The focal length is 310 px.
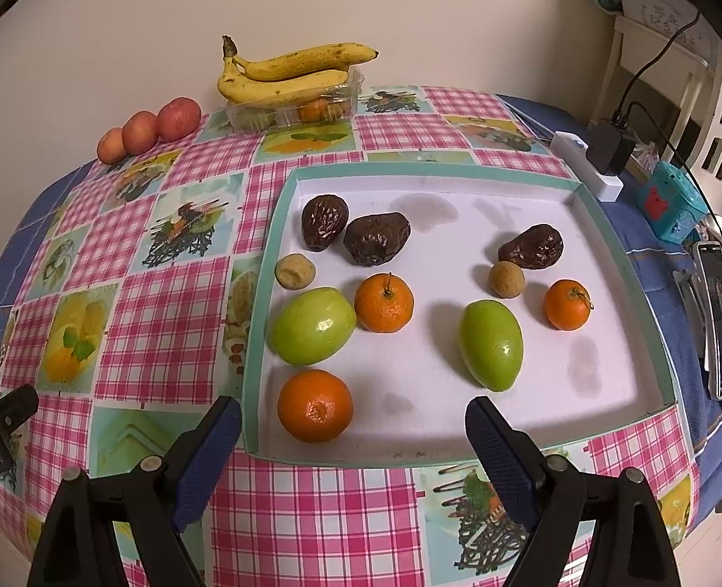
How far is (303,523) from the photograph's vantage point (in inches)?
5.24

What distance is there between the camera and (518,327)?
159 millimetres

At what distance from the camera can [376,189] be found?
27.0 cm

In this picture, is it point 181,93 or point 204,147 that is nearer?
point 204,147

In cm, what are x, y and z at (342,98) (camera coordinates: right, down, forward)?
(-2.1, -24.2, 32.7)

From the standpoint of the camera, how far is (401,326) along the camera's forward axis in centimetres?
18.2

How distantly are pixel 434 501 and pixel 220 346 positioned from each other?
0.17 m

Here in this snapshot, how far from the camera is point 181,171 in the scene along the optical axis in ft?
1.05

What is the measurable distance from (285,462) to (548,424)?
15.8 centimetres

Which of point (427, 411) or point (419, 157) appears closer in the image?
point (427, 411)

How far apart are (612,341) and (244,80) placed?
0.48 metres

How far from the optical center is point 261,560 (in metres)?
0.12

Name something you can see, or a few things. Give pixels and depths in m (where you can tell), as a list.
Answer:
- clear plastic box [298,108]
- shallow teal-rimmed tray [454,169]: 0.254 m
- white power strip [589,166]: 0.278 m
- teal box [672,209]
- phone [720,317]

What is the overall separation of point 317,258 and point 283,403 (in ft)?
0.39

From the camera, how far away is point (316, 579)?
0.11 metres

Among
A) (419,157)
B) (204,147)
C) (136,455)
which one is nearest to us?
(136,455)

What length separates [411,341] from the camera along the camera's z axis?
19.1 centimetres

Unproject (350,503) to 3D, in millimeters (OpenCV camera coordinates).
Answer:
(-5, 114, 140)
